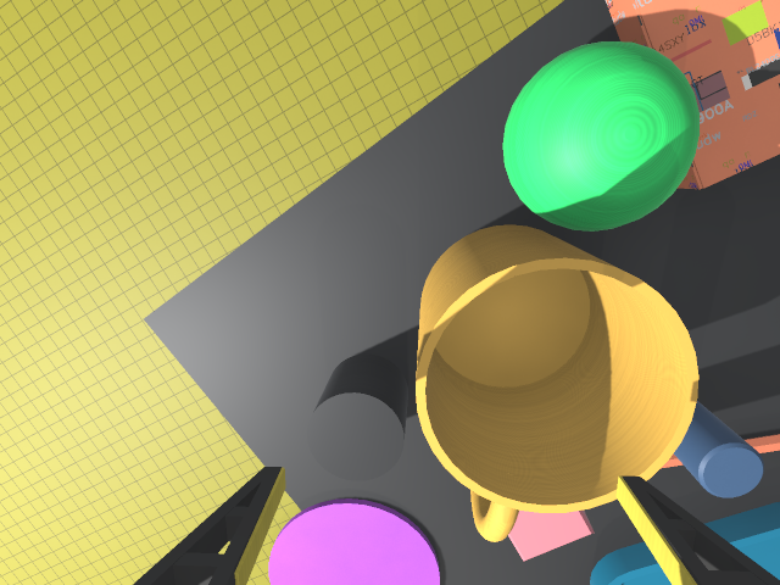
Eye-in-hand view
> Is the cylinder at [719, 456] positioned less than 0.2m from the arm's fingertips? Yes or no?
yes
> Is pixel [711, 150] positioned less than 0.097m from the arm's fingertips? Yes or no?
no
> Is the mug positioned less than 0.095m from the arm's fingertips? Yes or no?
no
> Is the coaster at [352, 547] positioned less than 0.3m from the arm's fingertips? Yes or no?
yes
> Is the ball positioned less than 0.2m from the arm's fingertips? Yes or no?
yes
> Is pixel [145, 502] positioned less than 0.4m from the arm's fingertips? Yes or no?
yes
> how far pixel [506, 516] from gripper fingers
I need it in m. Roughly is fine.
0.06
